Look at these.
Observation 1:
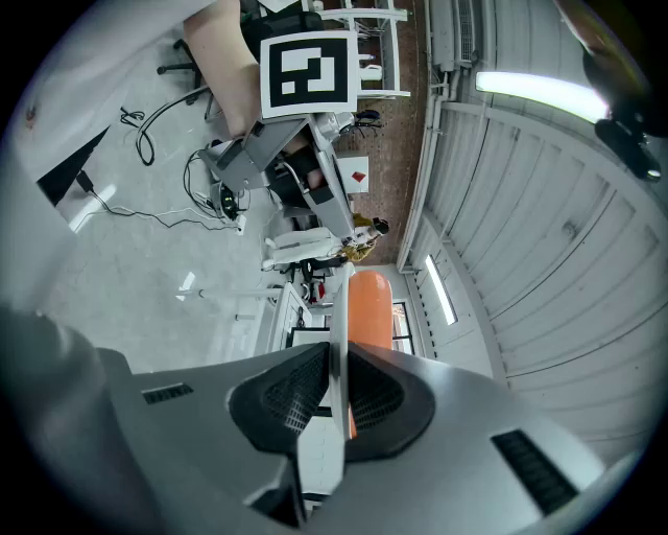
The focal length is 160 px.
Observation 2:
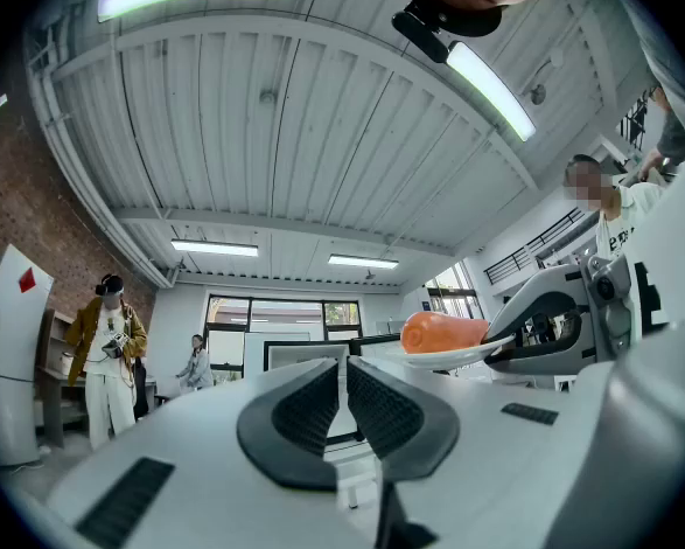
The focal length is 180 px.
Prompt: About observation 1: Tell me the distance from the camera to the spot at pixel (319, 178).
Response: 0.14 m.

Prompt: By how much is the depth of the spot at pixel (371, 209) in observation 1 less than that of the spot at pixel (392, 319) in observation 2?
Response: 1.32 m.

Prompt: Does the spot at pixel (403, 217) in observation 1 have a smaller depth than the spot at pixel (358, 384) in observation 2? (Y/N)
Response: N.

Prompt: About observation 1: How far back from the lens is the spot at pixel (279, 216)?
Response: 2.54 m.

